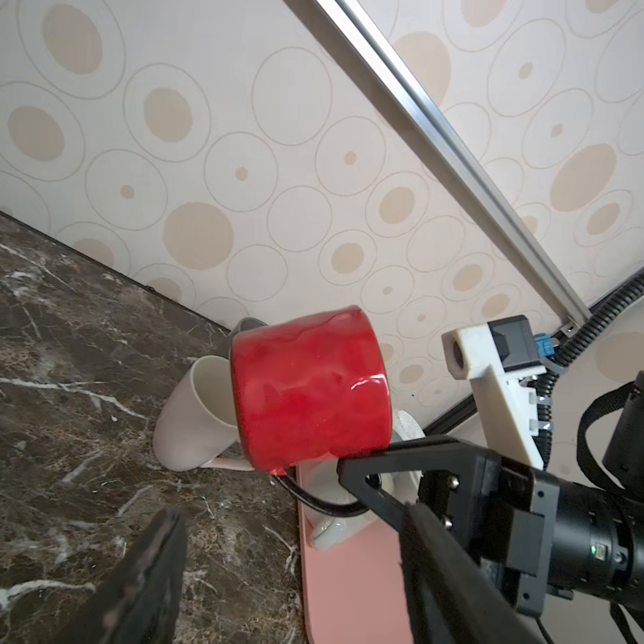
(1) Which way must you shift to be aligned with the mug near (308, 389): left or right?
Solution: Right
(2) How much more forward travel do the fingers need to be level with the mug near (308, 389) in m? A rough figure will do.
Solution: Approximately 0.10 m
